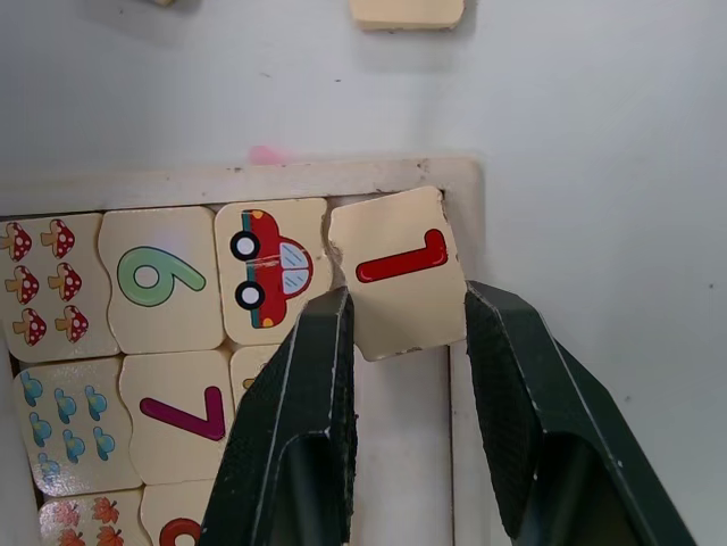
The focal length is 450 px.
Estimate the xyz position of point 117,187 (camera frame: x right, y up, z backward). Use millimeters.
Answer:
(-58, 21, -107)

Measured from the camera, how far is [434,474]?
0.403 feet

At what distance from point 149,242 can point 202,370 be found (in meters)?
0.034

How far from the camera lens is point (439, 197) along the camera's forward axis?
10.2 cm

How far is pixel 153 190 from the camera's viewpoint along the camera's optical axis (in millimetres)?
107

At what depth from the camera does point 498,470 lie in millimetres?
77

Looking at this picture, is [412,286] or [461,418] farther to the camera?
[461,418]

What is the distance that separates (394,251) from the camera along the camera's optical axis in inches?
3.98

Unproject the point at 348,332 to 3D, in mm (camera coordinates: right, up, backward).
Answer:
(-2, -11, -86)

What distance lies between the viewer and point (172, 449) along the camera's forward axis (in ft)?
0.380

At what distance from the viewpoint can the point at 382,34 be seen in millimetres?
104

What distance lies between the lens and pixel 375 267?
0.101m

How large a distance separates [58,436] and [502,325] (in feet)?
0.374

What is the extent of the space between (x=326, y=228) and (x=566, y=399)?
0.066 m

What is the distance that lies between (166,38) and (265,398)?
88mm

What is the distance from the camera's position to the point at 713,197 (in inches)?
4.46

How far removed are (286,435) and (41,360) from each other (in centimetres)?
8.7

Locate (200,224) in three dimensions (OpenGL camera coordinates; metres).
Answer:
(-0.038, 0.011, -0.107)

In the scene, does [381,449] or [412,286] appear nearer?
[412,286]
